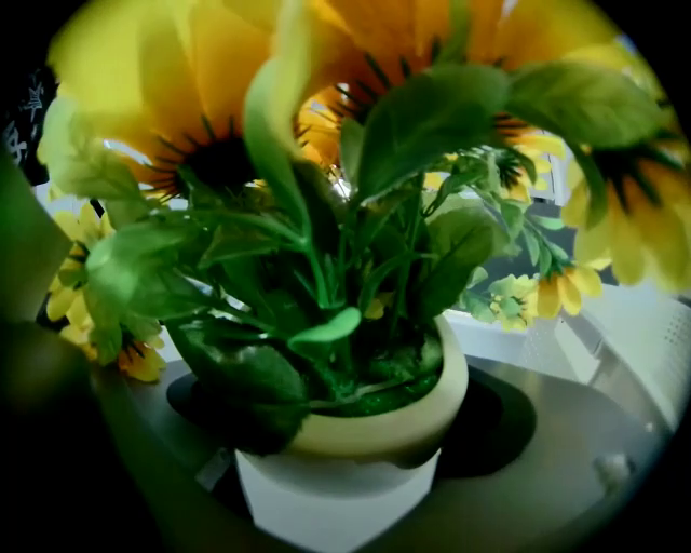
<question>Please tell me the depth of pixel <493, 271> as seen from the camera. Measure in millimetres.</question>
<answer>241 millimetres</answer>
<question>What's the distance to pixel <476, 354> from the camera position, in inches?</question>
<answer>7.9 inches</answer>
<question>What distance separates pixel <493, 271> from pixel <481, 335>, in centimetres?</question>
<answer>12.2 centimetres</answer>
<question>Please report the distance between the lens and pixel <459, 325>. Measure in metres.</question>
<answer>0.286 metres</answer>
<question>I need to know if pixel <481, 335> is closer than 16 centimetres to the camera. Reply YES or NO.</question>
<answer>NO</answer>
